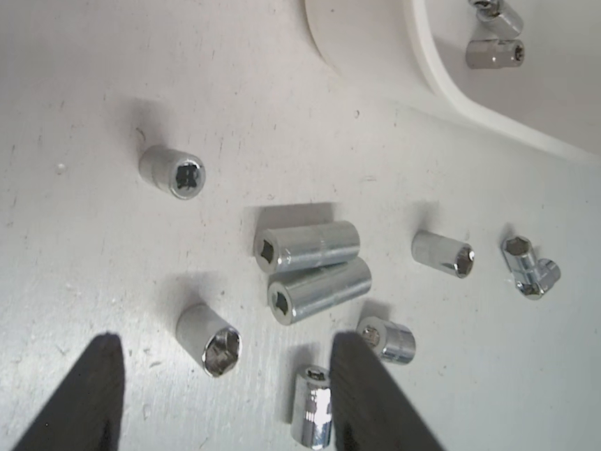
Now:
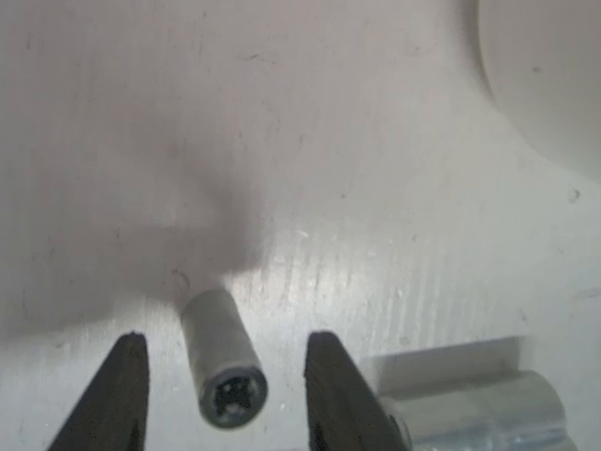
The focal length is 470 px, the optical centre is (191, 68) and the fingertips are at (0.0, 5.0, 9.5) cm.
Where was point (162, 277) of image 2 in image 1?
[129, 132]
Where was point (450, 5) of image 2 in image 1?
out of view
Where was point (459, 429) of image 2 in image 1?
[305, 243]
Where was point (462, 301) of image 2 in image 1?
[301, 174]
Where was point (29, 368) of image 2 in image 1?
[39, 188]
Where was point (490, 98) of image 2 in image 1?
[313, 46]
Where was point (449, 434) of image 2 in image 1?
[299, 245]
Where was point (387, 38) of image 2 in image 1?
[259, 1]
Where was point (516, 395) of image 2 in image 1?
[336, 229]
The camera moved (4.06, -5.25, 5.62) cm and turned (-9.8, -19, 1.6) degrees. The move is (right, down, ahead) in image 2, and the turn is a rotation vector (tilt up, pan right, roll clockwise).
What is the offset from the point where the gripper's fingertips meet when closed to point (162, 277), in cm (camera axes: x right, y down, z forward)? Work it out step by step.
Match in image 1: (129, 132)
Lens distortion: small
Without the rotation = (129, 132) rotated by (9.8, 19, -1.6) degrees = (287, 50)
Parallax in y = 50 - 277 = -227 px
Pixels from centre = 50 - 68 = -18 px
Depth = (focal length * move down - pixels from centre * move ahead) / parallax = (470 * (-5.25) - (-18) * 5.62) / (-227) = (-2467.5 - (-101.16)) / (-227) = -2366.34 / (-227) = 10.4 cm
Right of the camera ≈ -0.7 cm
Down from the camera ≈ 4.3 cm
Offset = (right, down, depth) - fingertips = (-0.7, 4.3, 10.4) - (0.0, 5.0, 9.5) = (-0.7, -0.7, 0.9) cm
Between the fingers? maybe
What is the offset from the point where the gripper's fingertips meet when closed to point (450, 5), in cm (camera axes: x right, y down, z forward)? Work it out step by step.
Match in image 1: out of view, so can't triangulate
Depth ≈ 11.1 cm
Right of the camera = (x - centre x) * depth / focal length = (450 - 191) * 11.1 / 470 = 6.1 cm
Down from the camera = (y - centre y) * depth / focal length = (5 - 68) * 11.1 / 470 = -1.5 cm
Offset = (right, down, depth) - fingertips = (6.1, -1.5, 11.1) - (0.0, 5.0, 9.5) = (6.1, -6.5, 1.6) cm
Between the fingers? no
